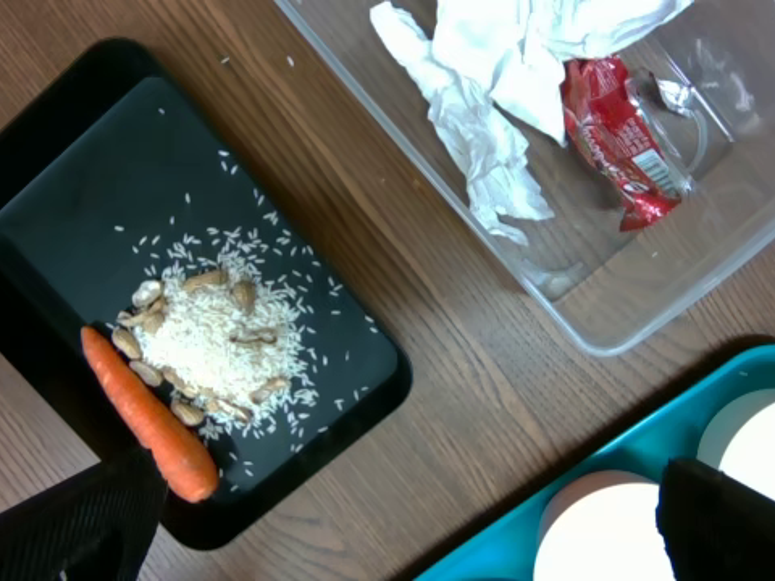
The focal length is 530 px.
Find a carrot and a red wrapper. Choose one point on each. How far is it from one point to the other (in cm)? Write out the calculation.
Carrot: at (186, 465), depth ~ 32.6 cm
Red wrapper: at (609, 131), depth ~ 31.4 cm
Difference across the image ~ 33.1 cm
Depth difference = 32.6 - 31.4 = 1.2 cm
Straight-line distance = sqrt(difference across the image**2 + depth difference**2) = sqrt(33.1**2 + 1.2**2) = 33.1 cm
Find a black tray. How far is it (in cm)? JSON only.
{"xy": [92, 167], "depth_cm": 33.0}
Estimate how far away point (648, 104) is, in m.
0.324
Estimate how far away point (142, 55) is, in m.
0.301
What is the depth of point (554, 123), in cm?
30.0
